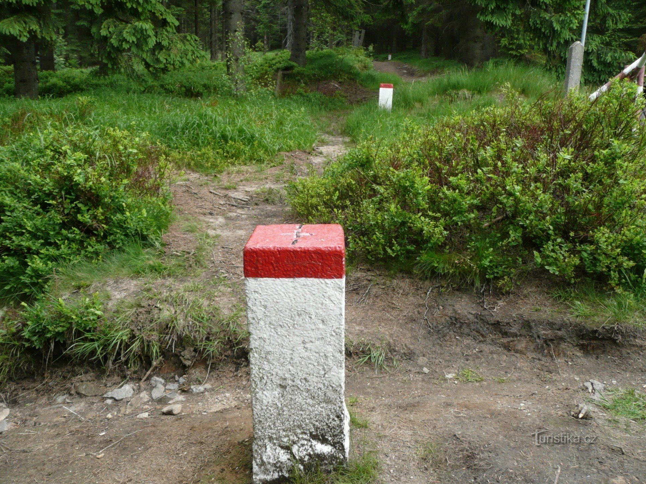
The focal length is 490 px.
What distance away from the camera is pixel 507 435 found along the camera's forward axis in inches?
103

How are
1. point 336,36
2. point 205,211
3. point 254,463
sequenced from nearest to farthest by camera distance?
point 254,463 < point 205,211 < point 336,36

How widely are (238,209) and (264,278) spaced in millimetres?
3976

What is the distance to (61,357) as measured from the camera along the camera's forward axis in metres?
3.84

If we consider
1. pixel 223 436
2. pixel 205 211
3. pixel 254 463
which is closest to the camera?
pixel 254 463

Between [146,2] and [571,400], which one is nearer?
[571,400]

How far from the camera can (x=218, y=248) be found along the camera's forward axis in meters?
4.87

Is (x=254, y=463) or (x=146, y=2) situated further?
(x=146, y=2)

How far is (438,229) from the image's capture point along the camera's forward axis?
3.96m

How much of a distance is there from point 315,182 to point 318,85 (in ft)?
36.3

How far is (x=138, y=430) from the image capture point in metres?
3.09

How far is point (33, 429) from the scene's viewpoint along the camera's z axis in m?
3.31

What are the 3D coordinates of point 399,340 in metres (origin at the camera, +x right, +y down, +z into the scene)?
(0.60, 0.77, 3.80)

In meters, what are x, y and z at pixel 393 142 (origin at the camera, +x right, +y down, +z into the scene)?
(0.89, -1.27, 6.19)

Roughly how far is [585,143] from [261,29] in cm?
2771

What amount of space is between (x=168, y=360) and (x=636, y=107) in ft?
14.5

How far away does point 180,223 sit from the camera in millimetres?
5215

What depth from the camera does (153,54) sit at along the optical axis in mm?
10438

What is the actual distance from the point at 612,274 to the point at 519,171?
1.02 meters

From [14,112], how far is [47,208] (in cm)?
430

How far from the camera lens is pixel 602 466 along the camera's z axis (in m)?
2.37

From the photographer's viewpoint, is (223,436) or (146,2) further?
(146,2)

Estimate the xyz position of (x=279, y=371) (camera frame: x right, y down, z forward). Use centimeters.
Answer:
(-20, 58, 219)
